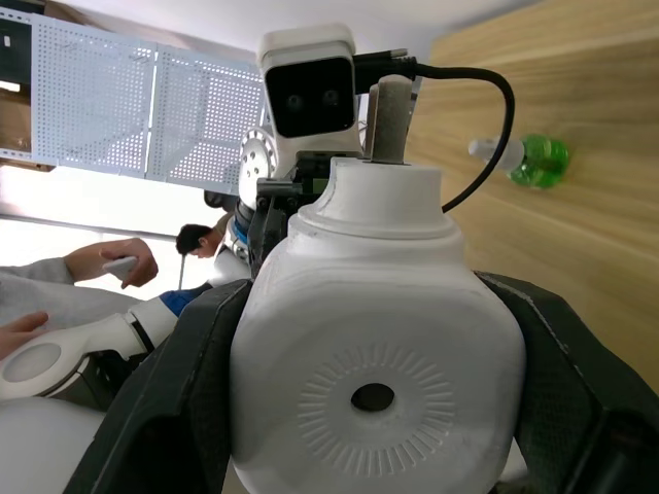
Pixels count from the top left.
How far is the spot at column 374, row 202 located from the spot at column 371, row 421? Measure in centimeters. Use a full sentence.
Between the spot at column 374, row 202 and the spot at column 371, row 421, the distance is 4.3 centimetres.

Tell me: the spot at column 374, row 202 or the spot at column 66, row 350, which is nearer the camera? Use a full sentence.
Comparing the spot at column 374, row 202 and the spot at column 66, row 350, the smaller distance from the camera belongs to the spot at column 374, row 202.

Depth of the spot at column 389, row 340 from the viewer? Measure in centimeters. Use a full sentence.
Measured from the camera, the spot at column 389, row 340 is 7.2 centimetres away.

